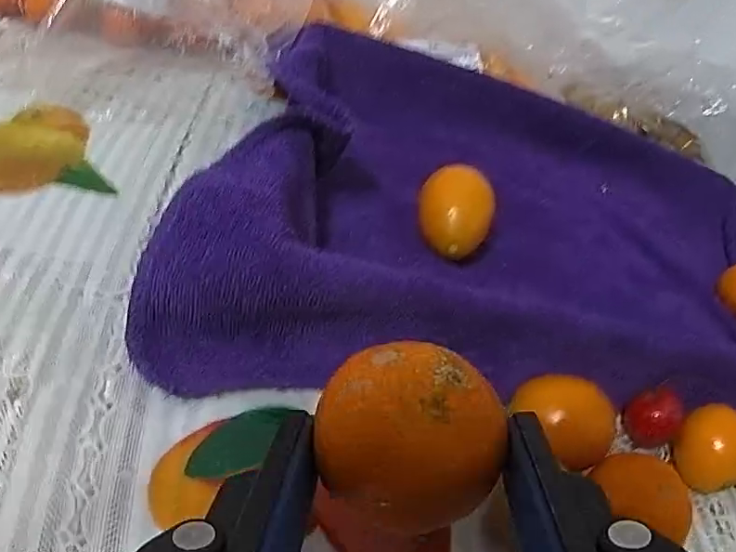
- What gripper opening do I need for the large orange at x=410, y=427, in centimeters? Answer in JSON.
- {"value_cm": 3.7}
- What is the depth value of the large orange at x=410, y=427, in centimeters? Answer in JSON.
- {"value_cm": 9.7}
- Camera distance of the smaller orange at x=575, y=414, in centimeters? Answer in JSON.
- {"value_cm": 16.4}
